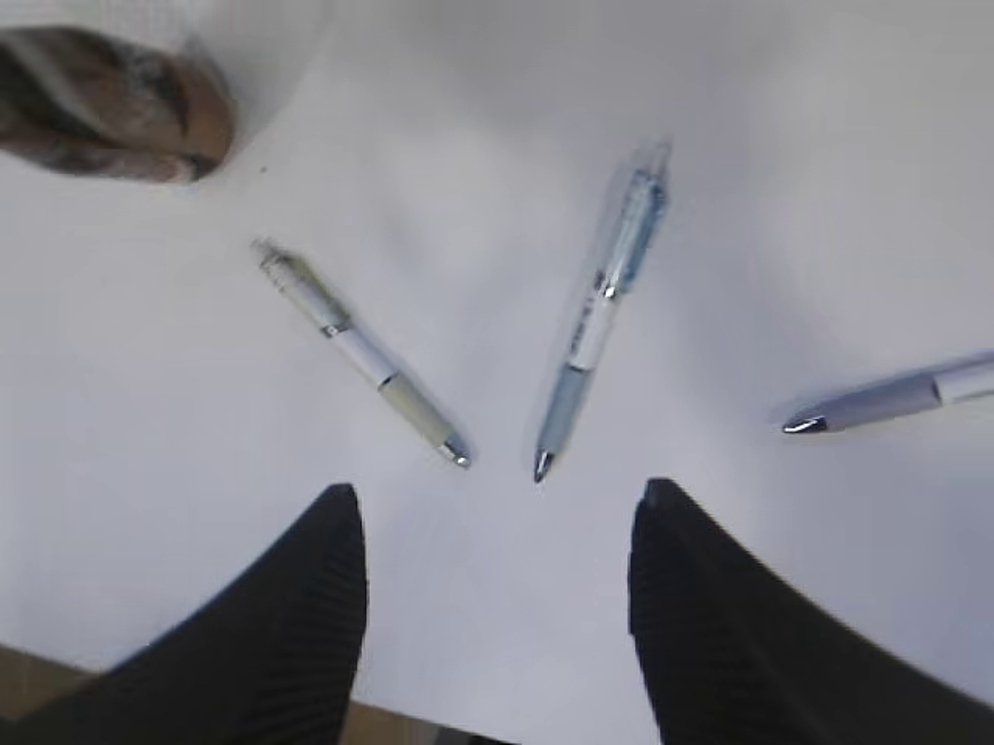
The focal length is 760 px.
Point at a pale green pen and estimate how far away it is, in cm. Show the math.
Position in the image: (359, 353)
Edges: (260, 240), (461, 466)
Size in the image = √((461 − 260)² + (466 − 240)²) = 302 px
True size ≈ 14.9 cm
Distance from the camera = focal length × true size / size in the image = 760 × 14.9 / 302 = 37.5 cm
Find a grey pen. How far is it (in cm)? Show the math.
Position in the image: (893, 398)
Edges: (884, 380), (894, 418)
Size in the image = √((894 − 884)² + (418 − 380)²) = 39 px
True size ≈ 1.5 cm
Distance from the camera = focal length × true size / size in the image = 760 × 1.5 / 39 = 29.2 cm
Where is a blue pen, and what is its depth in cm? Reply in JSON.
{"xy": [598, 311], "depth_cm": 32.0}
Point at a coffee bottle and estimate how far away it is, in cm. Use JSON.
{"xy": [109, 107], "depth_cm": 30.0}
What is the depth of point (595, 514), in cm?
34.2
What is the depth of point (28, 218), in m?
0.42
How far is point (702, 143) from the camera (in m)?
0.30
